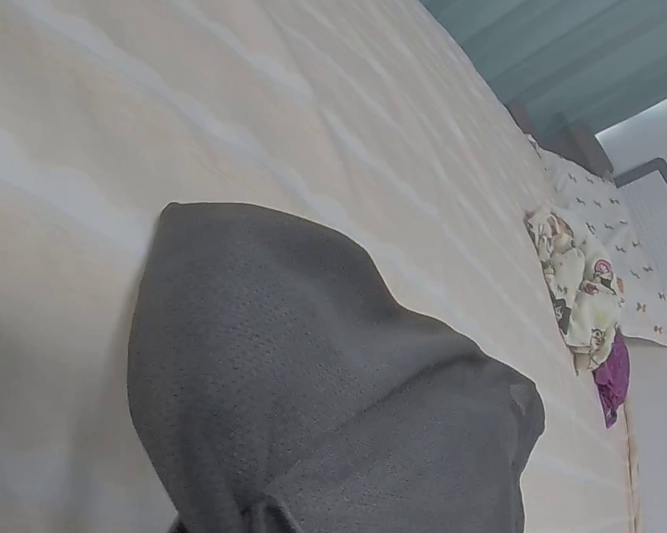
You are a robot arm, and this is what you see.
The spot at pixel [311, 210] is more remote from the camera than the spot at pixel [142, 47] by 5 centimeters.
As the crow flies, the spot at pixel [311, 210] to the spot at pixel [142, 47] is 11 centimeters.
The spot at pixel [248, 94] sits 19 centimeters from the camera.
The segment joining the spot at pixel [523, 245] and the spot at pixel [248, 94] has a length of 51 centimeters.
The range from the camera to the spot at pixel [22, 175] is 9 centimeters.
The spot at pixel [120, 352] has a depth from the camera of 10 centimeters.
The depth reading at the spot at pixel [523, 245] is 58 centimeters.
